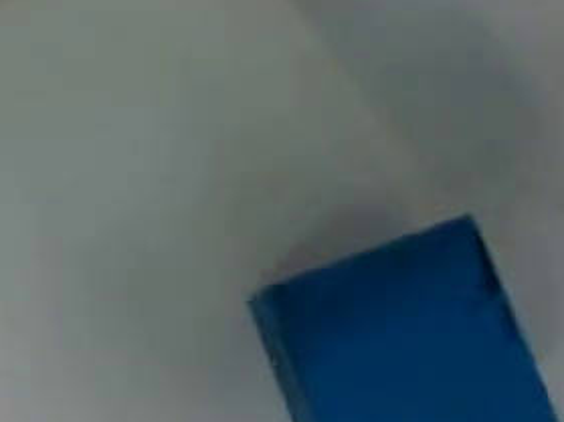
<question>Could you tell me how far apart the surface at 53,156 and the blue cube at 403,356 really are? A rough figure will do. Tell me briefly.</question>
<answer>It comes to 11cm.</answer>
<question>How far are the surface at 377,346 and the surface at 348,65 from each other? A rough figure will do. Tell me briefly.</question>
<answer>I'd say 9cm.</answer>
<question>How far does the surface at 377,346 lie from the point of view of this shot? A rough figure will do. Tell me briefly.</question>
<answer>Its depth is about 27cm.</answer>
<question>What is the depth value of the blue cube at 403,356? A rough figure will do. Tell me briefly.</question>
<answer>It's about 27cm away.</answer>
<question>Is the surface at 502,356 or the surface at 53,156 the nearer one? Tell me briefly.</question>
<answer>That's the surface at 502,356.</answer>
